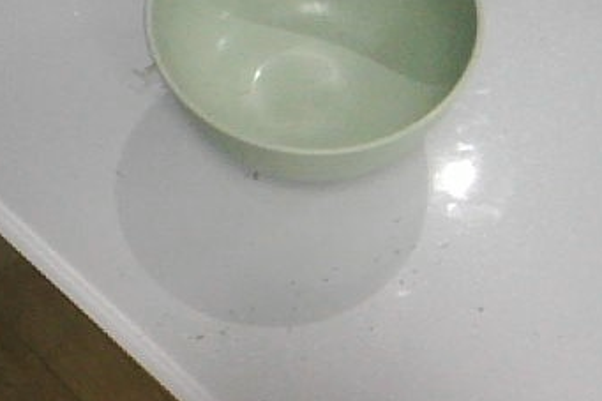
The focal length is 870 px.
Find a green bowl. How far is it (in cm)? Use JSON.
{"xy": [311, 22], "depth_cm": 41.0}
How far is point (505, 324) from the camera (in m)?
0.358
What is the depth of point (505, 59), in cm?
41.4
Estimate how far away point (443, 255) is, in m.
0.369
